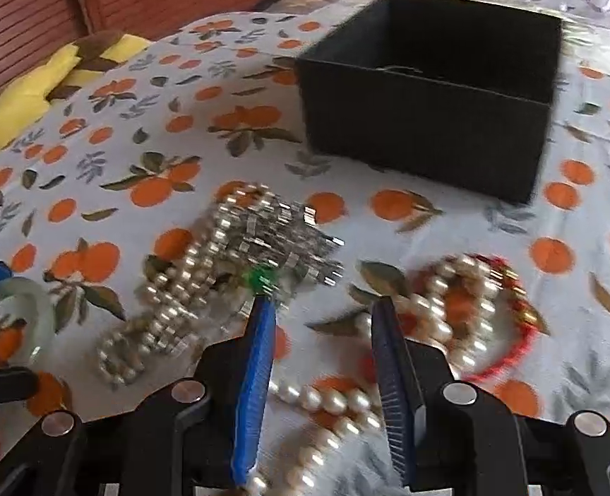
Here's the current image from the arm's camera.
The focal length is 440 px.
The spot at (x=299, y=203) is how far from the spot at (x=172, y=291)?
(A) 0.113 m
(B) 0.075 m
(B) 0.075 m
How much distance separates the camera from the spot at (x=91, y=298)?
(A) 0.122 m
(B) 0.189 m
(B) 0.189 m
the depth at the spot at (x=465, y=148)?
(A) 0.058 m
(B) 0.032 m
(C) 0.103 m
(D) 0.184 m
(D) 0.184 m
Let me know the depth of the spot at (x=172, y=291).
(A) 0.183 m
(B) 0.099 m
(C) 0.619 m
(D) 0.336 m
(A) 0.183 m
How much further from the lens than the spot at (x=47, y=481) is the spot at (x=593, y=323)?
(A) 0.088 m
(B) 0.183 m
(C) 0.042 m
(A) 0.088 m
